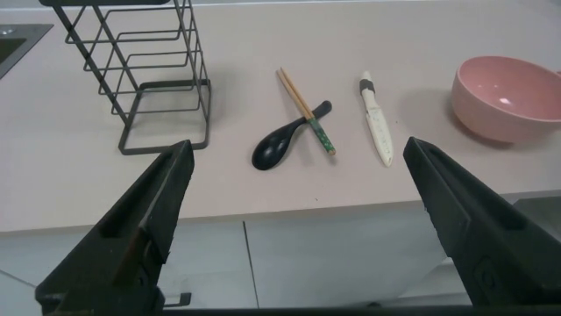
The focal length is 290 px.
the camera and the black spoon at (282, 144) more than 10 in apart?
yes
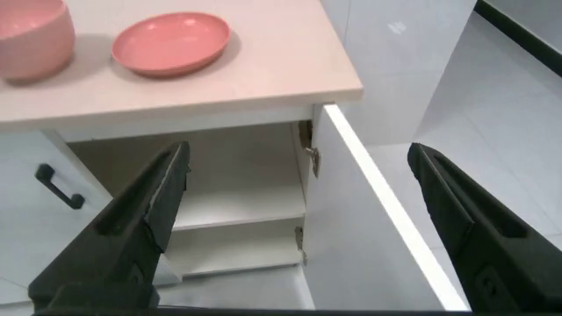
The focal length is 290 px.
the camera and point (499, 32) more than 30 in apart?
yes
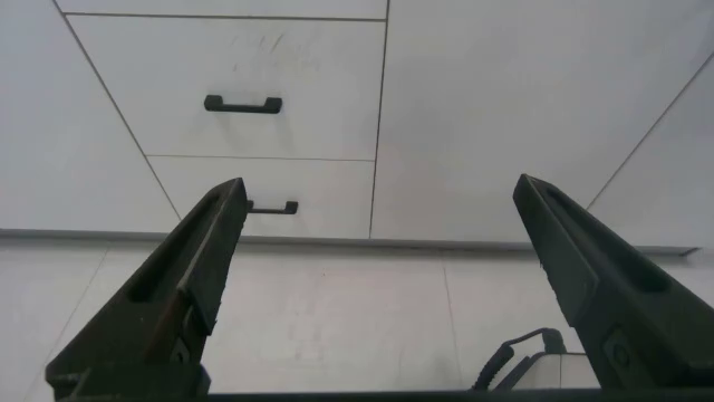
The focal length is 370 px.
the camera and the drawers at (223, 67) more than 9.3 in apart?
yes
